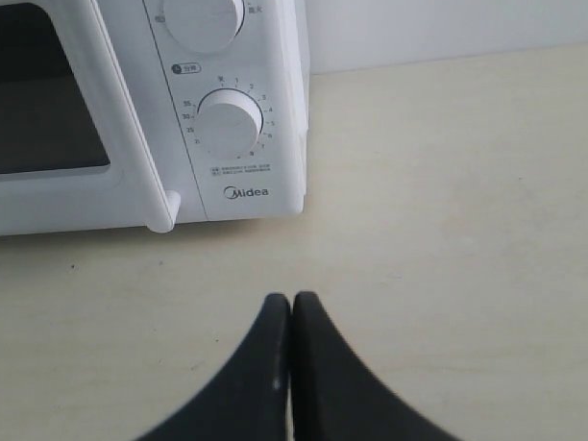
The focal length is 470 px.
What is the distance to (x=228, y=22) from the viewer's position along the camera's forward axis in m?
0.277

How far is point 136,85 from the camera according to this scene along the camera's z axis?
1.060ft

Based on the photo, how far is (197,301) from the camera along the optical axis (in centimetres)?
35.9

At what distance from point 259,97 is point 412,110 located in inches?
11.36

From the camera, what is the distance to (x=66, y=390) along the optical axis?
31.3 cm

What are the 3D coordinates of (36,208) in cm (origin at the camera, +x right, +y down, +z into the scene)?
(-20.7, -0.9, 38.3)

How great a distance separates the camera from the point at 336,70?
67.1cm

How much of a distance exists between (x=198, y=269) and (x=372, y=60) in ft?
1.400

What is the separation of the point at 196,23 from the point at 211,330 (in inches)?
7.98

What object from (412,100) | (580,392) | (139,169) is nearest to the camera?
(580,392)

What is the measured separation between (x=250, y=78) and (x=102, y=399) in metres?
0.227

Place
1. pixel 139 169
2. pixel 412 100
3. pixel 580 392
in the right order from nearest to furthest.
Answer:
pixel 580 392, pixel 139 169, pixel 412 100

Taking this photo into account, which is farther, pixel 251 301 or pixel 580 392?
pixel 251 301

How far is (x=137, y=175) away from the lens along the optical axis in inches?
13.34

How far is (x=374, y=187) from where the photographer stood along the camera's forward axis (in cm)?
44.5

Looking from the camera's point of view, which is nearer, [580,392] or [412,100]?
[580,392]

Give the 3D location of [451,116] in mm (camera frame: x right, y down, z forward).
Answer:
(178, -118, 534)

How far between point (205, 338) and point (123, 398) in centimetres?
6.1

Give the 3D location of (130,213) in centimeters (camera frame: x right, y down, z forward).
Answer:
(-13.1, -0.6, 37.9)

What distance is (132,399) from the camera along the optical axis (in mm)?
302

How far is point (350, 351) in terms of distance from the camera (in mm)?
87

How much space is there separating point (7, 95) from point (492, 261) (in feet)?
1.210

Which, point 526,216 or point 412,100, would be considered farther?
point 412,100
